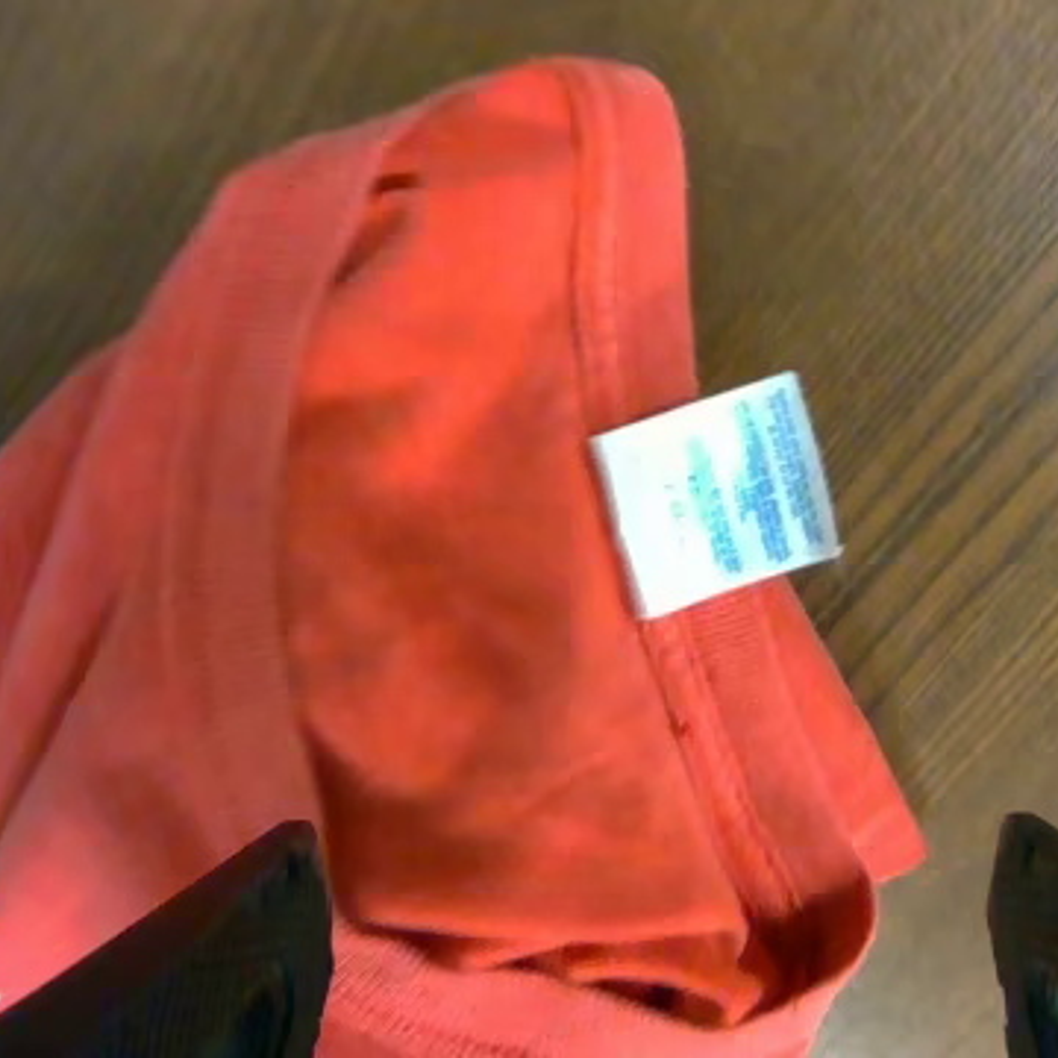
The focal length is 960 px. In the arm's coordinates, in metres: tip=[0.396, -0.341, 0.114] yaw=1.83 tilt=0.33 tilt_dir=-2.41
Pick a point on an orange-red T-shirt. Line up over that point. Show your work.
Orange-red T-shirt: pixel (248, 615)
Where the gripper would land: (731, 642)
Offset right in the image: about -0.079 m
Offset up in the image: about 0.009 m
Image right, in the arm's axes = (cos(yaw), sin(yaw)) = (cos(1.83), sin(1.83)) = (-0.256, 0.967)
Image up, in the arm's axes = (-sin(yaw), cos(yaw)) = (-0.967, -0.256)
Move = offset right * image right + offset up * image up = -0.079 * (-0.256, 0.967) + 0.009 * (-0.967, -0.256) = (0.012, -0.079) m
Goal = tip + move = (0.396, -0.341) + (0.012, -0.079) = (0.408, -0.420) m
Distance to move = sqrt(0.012^2 + (-0.079)^2) = 0.080 m
Lined up before moving (within 0.02 m)? 0.080 >= 0.02, so no
